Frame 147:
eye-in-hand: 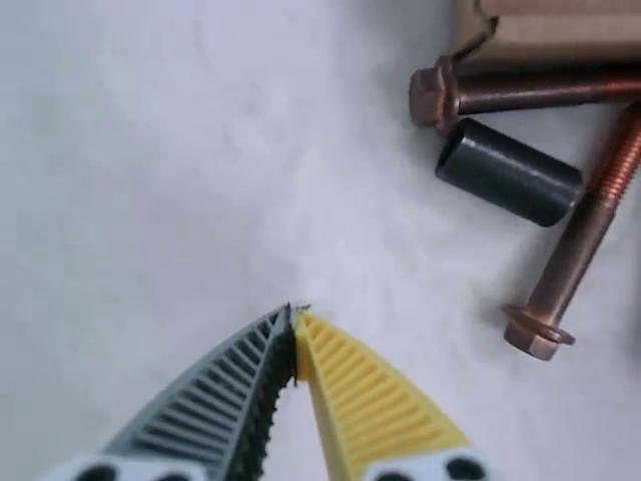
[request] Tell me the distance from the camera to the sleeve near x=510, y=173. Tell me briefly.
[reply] 121 millimeters.
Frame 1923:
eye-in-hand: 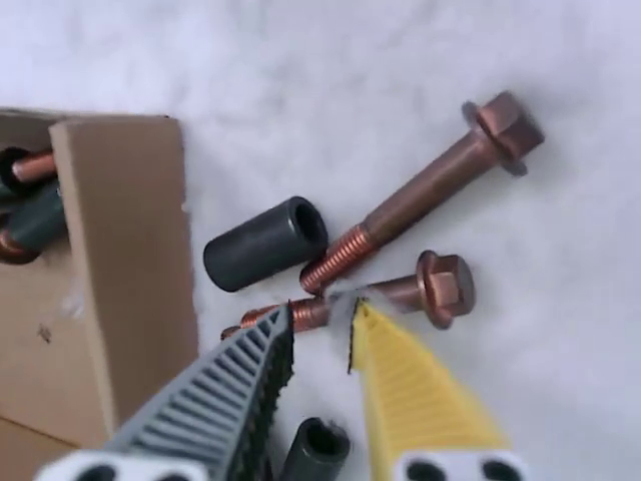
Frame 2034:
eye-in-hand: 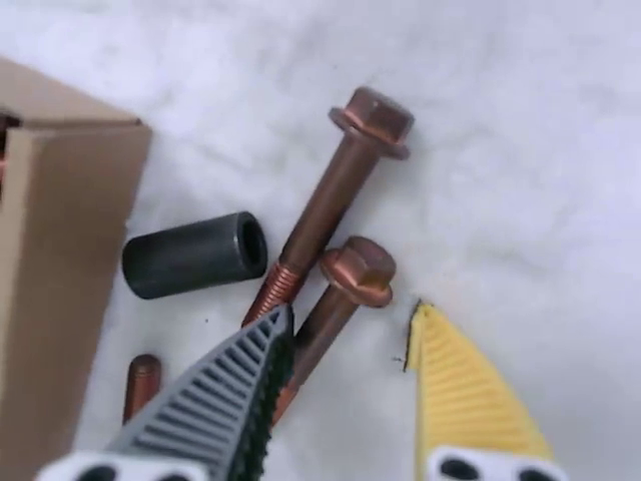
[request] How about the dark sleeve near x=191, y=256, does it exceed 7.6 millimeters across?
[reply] Yes.
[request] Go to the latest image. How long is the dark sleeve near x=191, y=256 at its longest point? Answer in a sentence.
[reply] I'd guess 41 millimeters.
